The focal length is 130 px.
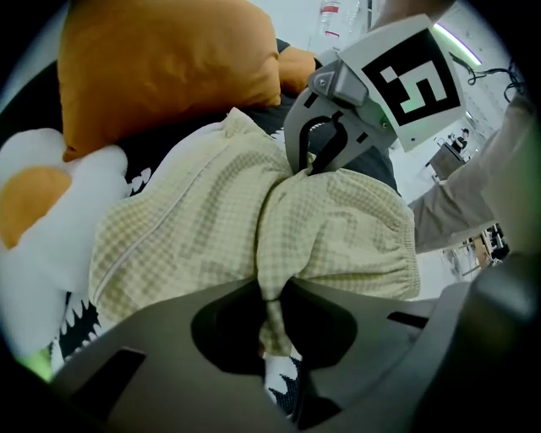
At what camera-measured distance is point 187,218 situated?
0.12 meters

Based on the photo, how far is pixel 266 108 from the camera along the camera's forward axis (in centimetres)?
28.9

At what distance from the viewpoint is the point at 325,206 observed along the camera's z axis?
13.8 centimetres

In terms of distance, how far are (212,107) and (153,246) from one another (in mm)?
283

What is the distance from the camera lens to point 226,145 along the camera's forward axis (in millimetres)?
157

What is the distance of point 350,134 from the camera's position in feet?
0.35

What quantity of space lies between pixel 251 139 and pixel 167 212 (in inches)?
5.68

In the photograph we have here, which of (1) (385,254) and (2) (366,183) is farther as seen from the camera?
(2) (366,183)

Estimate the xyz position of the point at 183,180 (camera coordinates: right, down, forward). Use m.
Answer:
(-0.103, -0.040, 0.132)

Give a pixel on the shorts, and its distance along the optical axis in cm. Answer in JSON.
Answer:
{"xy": [272, 309], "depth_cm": 9.4}

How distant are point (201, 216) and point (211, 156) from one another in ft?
0.27

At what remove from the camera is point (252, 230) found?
4.59 inches

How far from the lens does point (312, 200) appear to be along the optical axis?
134 mm

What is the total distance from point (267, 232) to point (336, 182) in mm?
105

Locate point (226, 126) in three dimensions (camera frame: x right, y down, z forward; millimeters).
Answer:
(-69, -140, 175)

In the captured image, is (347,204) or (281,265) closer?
(281,265)

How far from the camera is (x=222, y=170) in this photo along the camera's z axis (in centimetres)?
14.1
